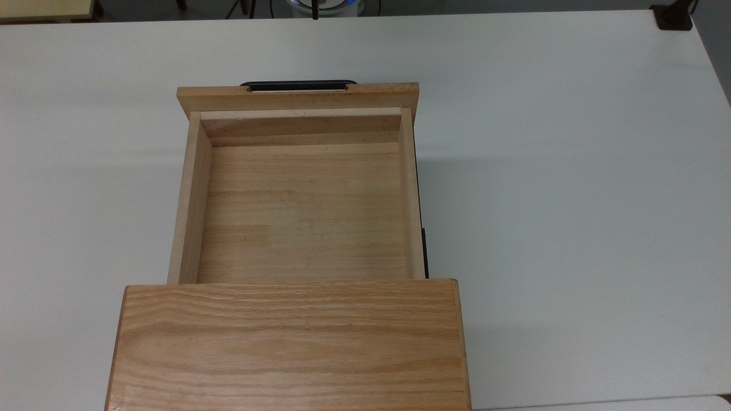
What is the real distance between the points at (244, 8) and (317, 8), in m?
0.096
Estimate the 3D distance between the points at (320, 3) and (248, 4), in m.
0.101
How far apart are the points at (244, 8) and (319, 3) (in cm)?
10.0
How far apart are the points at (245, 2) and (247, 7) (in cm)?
1.2
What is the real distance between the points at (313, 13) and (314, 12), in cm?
0.4
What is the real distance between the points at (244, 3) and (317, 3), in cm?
9.5
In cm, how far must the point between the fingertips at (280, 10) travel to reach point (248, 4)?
4.3
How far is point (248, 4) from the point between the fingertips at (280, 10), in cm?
4.3
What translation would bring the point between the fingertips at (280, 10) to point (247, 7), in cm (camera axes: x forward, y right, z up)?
-0.7, -4.3, 0.1
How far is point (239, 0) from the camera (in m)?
0.655
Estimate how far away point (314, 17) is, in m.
0.678
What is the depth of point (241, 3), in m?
0.659
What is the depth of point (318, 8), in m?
0.669
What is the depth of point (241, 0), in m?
0.657
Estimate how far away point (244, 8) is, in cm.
66.9
